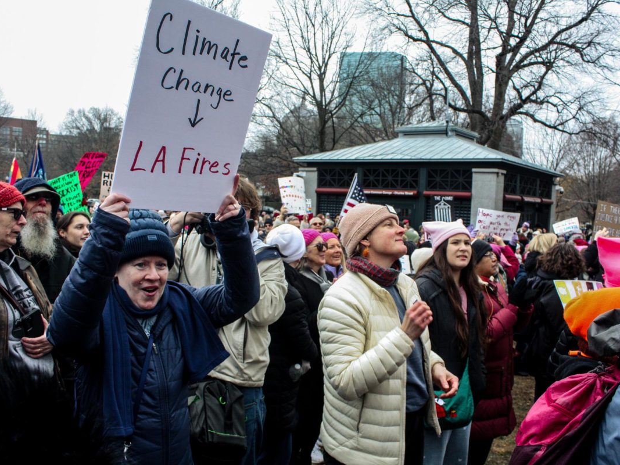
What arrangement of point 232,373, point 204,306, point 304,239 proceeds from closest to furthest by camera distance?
point 204,306 < point 232,373 < point 304,239

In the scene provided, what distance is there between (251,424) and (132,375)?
1.22m

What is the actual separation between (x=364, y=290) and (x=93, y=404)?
1434mm

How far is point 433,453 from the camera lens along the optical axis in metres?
3.12

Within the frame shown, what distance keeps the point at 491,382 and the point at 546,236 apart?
12.6ft

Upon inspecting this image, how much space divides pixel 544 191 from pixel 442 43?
9325 millimetres

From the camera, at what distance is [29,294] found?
2.78 metres

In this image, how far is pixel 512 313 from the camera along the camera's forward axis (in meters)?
4.26

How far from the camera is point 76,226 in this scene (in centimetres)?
480

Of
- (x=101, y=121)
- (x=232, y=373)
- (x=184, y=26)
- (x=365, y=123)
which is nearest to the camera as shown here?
(x=184, y=26)

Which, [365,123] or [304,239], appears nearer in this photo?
[304,239]

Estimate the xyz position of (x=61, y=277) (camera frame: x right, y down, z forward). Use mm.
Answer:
(-1830, 332, 3936)

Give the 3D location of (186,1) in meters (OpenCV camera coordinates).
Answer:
(-0.43, -0.81, 1.86)

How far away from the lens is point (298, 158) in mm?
25324

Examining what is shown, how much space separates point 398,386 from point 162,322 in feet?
4.05

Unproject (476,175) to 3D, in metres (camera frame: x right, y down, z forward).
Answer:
(6.82, -2.31, 21.54)

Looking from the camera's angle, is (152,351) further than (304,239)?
No

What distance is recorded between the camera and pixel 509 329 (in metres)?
4.13

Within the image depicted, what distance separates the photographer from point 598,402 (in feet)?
5.84

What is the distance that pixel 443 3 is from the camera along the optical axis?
88.4 feet

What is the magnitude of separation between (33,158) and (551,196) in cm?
2570

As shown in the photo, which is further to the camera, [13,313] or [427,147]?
[427,147]

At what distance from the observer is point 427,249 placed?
528 centimetres
